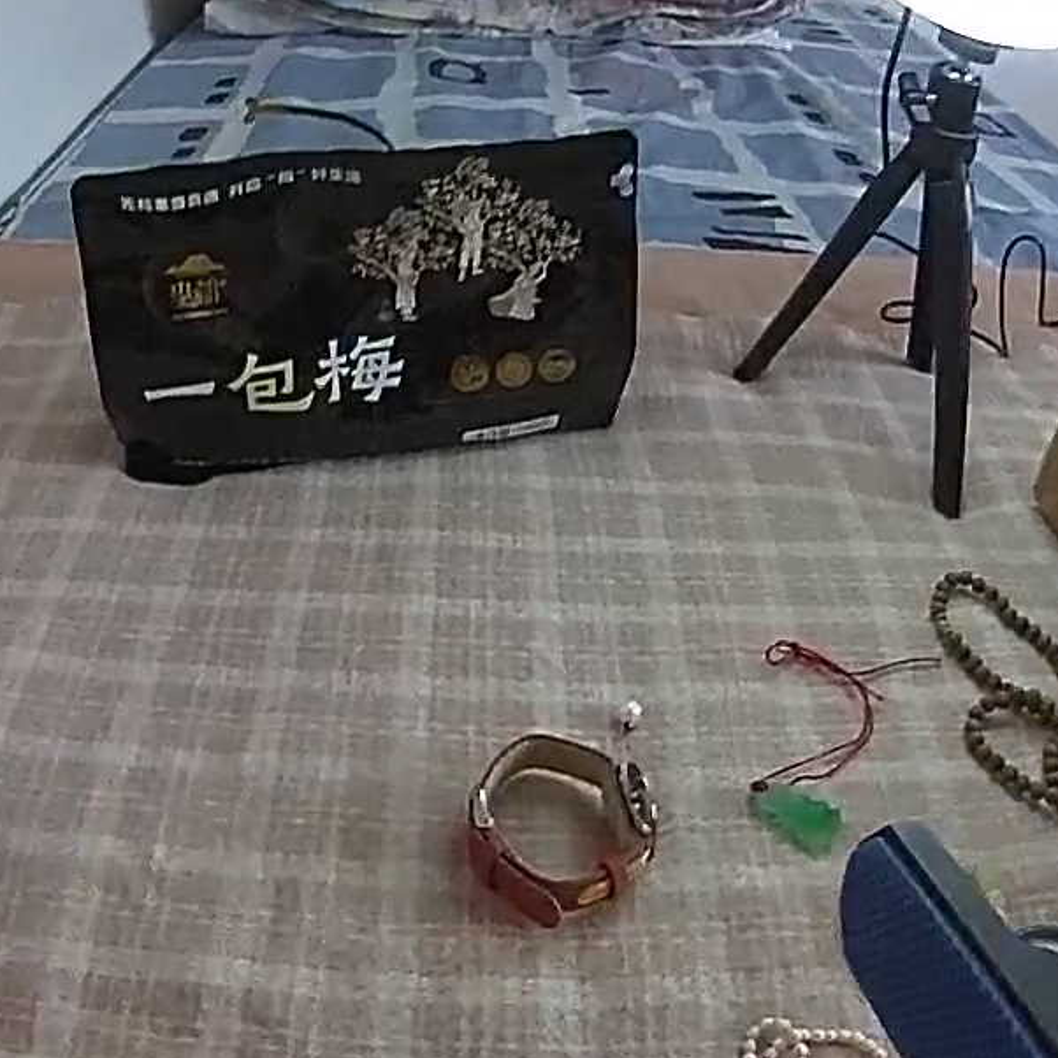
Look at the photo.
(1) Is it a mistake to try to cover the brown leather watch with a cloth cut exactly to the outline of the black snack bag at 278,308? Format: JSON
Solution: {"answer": "no"}
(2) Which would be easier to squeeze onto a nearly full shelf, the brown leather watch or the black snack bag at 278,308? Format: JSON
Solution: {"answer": "the brown leather watch"}
